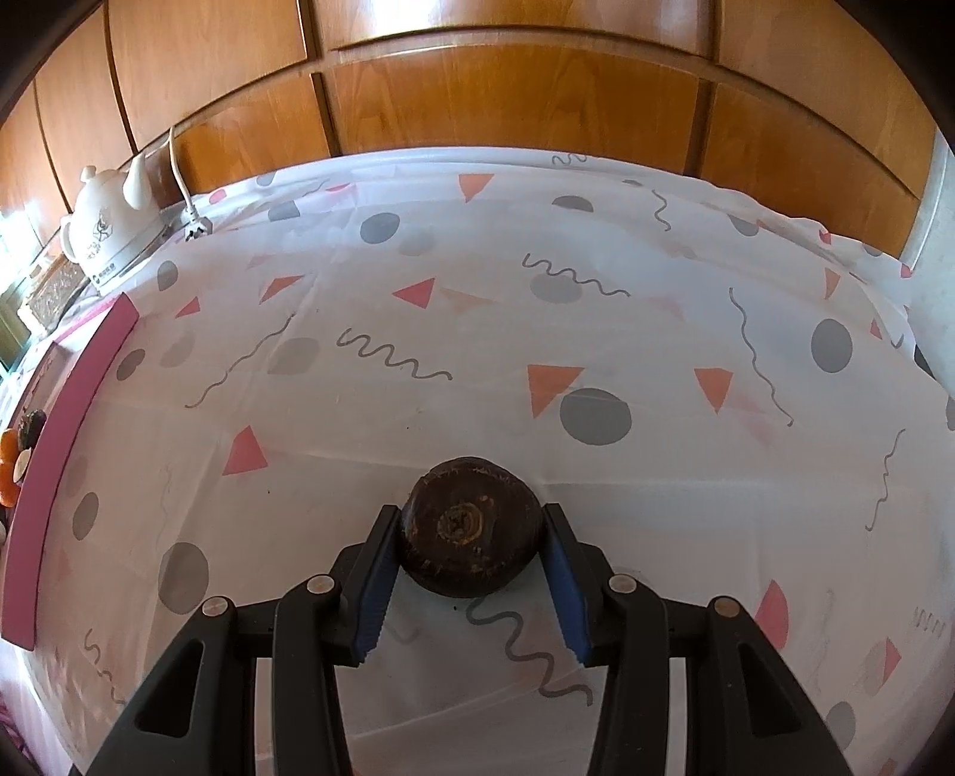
The round dark brown fruit at (472, 523) sits 10.0 cm from the camera.
The breadth of the round dark brown fruit at (472, 523) is about 4.0 cm.
